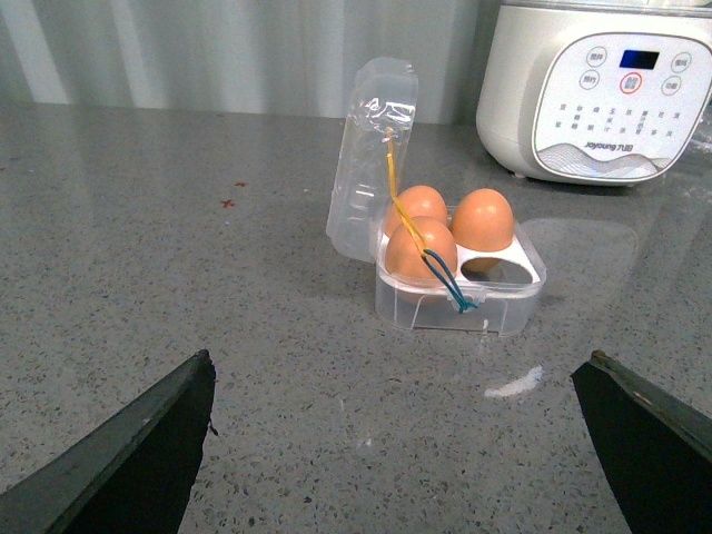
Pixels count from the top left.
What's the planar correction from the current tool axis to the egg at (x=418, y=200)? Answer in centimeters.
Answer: Shift 3 cm right and 3 cm down.
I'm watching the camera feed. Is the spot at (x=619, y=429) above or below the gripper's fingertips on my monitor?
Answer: The spot at (x=619, y=429) appears below the gripper's fingertips in the image.
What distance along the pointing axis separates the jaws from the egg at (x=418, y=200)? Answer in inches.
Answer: Something like 8 in.
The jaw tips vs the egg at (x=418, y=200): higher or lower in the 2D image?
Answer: In the 2D image, the jaw tips appear lower than the egg at (x=418, y=200).
